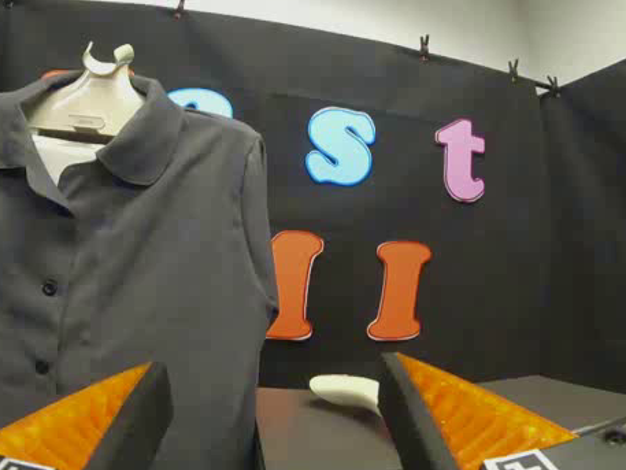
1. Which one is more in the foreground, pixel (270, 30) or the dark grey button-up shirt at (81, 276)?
dark grey button-up shirt at (81, 276)
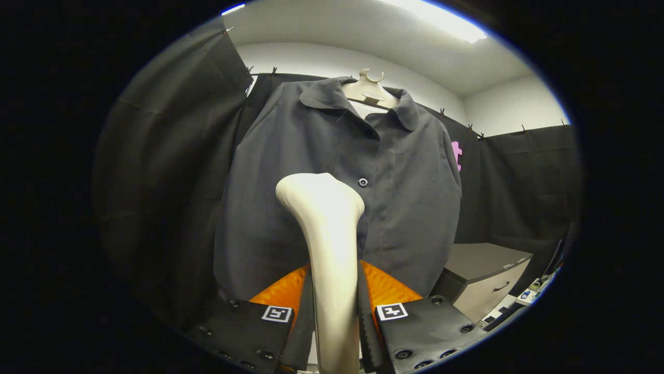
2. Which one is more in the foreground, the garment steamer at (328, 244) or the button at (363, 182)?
garment steamer
